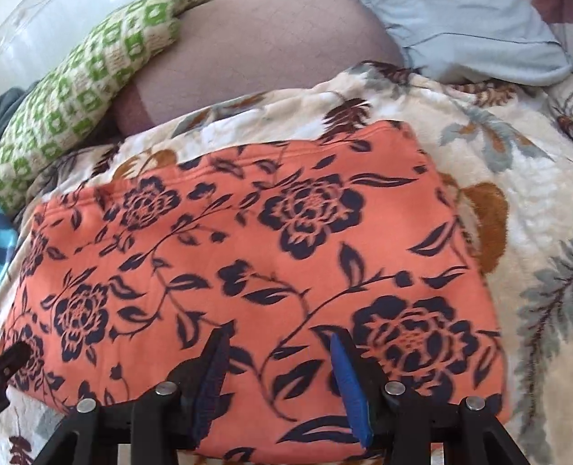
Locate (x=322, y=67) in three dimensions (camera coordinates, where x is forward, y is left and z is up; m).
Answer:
(0.396, -0.060, 0.272)

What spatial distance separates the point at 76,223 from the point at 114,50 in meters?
0.277

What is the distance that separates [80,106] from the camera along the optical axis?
336mm

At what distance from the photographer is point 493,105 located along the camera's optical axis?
0.277m

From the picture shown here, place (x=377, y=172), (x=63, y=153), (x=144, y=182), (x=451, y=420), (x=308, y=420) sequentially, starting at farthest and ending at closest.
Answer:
(x=63, y=153) > (x=144, y=182) > (x=377, y=172) > (x=308, y=420) > (x=451, y=420)

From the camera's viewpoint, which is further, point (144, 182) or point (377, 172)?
point (144, 182)

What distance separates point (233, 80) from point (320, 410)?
1.499 feet

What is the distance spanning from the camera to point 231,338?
15.8 centimetres

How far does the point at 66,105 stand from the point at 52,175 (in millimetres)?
141

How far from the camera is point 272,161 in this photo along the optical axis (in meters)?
0.254

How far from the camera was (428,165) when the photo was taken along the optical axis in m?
0.201

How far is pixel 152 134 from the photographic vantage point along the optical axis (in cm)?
38.9

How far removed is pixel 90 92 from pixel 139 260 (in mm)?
351

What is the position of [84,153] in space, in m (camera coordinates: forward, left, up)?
(0.395, 0.363, 0.155)

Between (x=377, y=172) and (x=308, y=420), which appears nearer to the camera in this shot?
(x=308, y=420)

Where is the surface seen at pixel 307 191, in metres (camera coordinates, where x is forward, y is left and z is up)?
(0.212, -0.016, 0.031)

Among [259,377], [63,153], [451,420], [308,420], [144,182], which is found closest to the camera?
[451,420]

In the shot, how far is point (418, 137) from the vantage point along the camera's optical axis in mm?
270

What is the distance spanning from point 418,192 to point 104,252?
270 mm

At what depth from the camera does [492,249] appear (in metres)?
0.175

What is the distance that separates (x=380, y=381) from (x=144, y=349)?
0.151 metres

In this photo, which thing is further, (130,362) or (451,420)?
(130,362)

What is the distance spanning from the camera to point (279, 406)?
0.119m
